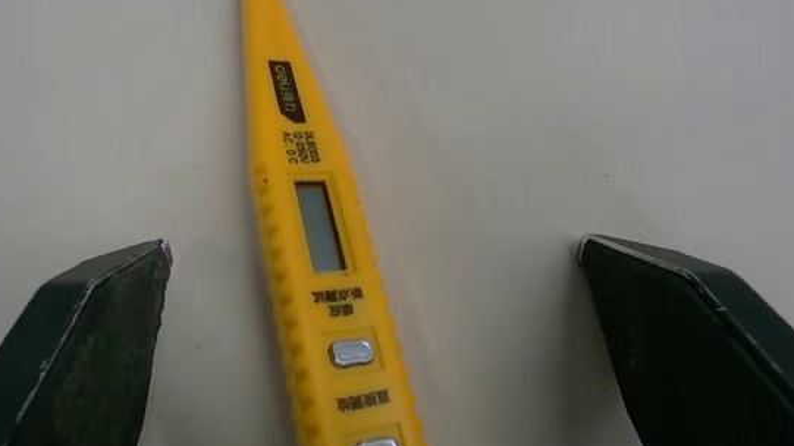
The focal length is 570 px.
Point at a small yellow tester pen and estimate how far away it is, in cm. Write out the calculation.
Location: (320, 261)
Opposite edges: (262, 234), (363, 213)
Size in pixels = sqrt((363 - 262)^2 + (234 - 213)^2) = 103 px
True size: about 1.7 cm
Depth = focal length * true size / size in pixels = 570 * 1.7 / 103 = 9.4 cm
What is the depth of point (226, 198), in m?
0.107
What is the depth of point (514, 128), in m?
0.111
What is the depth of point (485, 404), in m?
0.093
